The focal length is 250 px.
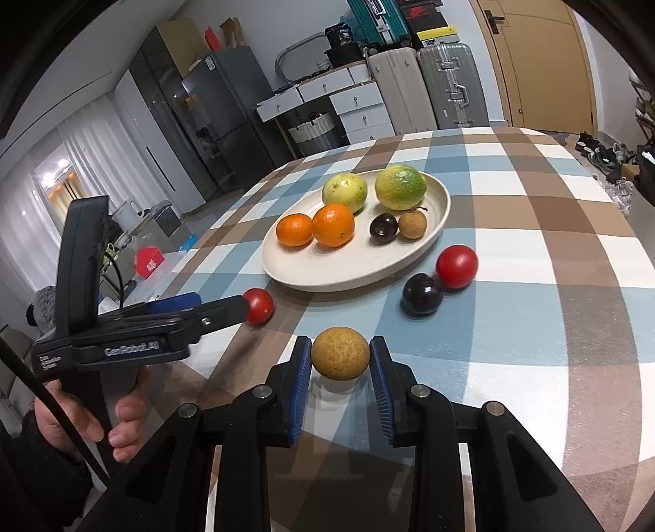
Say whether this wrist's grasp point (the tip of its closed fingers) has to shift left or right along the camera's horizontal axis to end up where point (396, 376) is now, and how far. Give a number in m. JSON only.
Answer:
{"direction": "right", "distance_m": 0.020}

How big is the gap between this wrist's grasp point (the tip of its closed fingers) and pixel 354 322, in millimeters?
54

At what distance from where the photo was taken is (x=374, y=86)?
1241 millimetres

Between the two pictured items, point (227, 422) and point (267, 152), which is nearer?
point (227, 422)

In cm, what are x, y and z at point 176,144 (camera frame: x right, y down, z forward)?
(-190.9, -162.8, 213.6)

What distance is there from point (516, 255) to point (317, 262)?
0.182 m

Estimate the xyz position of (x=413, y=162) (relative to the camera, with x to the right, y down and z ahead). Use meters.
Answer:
(0.116, -0.191, 0.351)

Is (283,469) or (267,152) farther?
(267,152)

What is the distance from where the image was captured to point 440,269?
160 millimetres

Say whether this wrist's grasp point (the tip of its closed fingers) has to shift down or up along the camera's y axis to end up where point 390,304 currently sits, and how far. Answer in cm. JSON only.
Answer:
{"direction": "up", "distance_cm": 2.1}

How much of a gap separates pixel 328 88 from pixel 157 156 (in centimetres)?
253.3

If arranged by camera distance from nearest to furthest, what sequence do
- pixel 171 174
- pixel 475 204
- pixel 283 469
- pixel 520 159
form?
1. pixel 283 469
2. pixel 475 204
3. pixel 520 159
4. pixel 171 174

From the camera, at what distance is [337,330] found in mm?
119

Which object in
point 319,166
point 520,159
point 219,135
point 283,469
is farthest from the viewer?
point 219,135

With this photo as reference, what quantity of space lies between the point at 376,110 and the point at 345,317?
66.91 inches

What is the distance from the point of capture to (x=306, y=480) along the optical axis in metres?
0.111

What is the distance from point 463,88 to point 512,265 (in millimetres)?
1552

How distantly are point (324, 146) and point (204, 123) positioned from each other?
1.262 meters

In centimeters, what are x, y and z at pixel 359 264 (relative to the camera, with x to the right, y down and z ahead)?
(1.7, -1.7, 21.9)

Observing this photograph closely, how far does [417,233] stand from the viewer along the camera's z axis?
20.3 cm

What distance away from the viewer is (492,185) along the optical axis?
0.780 ft

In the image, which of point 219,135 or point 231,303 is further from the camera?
point 219,135

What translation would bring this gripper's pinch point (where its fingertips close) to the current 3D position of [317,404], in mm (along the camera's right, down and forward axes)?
(-15, 40, 17)

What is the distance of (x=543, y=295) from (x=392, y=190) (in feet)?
0.536

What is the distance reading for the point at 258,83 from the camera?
5.462 feet

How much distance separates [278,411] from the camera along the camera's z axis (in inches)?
2.82

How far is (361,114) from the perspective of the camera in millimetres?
1439
